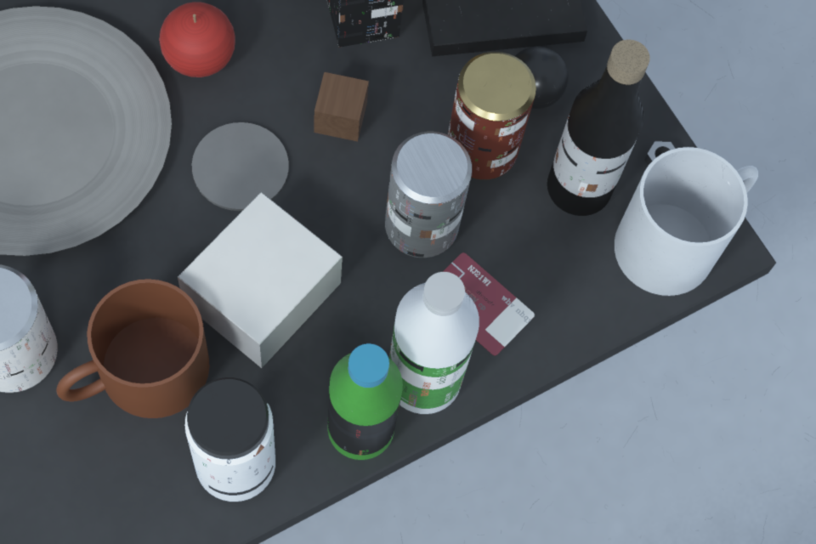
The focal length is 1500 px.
<question>Checking: how far is the jar @ (231, 439) from my camera right now?
Options: 2.1 m | 1.1 m</question>
<answer>1.1 m</answer>
<question>From the camera, how far is the bottle @ (600, 133)?
Options: 4.7 m | 1.2 m | 0.6 m | 2.4 m</question>
<answer>1.2 m</answer>
<question>Figure out whether the spot at (723, 138) or the box @ (261, 279) is nearer the camera.
Options: the box @ (261, 279) | the spot at (723, 138)</question>
<answer>the box @ (261, 279)</answer>
